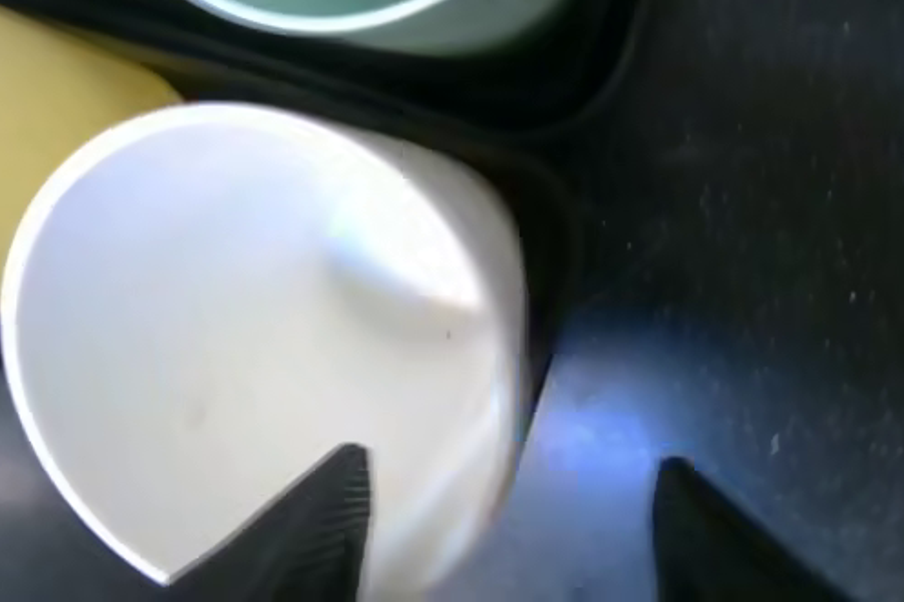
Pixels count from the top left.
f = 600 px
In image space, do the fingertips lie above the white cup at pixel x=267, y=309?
no
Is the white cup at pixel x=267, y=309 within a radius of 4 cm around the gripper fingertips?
no
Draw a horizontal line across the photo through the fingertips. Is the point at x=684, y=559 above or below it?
below
